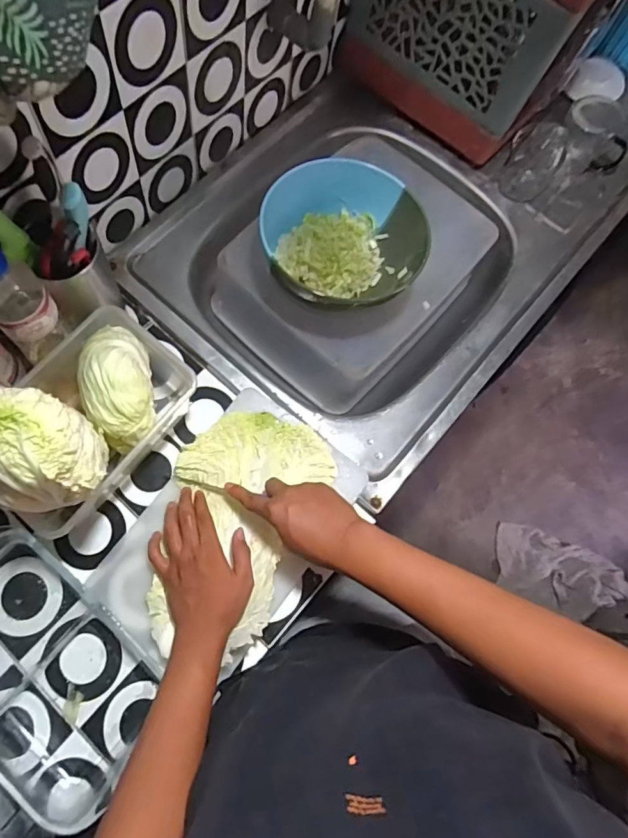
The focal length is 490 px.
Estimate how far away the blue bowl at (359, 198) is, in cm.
60.9
